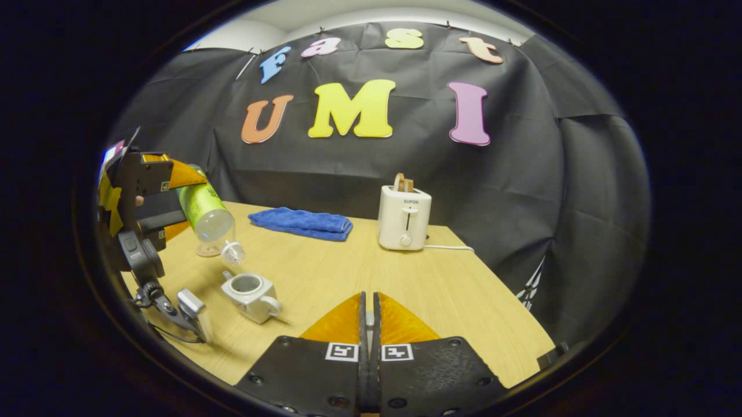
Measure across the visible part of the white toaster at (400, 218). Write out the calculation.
True span ≈ 13.0 cm
Opposite edges: (378, 215), (428, 222)
Span in the image = √((428 − 378)² + (222 − 215)²) = 50 px
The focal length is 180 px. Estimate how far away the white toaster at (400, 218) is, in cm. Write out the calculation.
Depth = focal length × true span / span in the image = 180 × 13.0 / 50 = 46.8 cm
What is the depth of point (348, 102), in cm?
61.3
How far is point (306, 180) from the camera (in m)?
0.708
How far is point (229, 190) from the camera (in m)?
0.782
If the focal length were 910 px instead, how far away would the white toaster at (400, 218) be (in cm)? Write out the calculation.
Depth = focal length × true span / span in the image = 910 × 13.0 / 50 = 236.6 cm
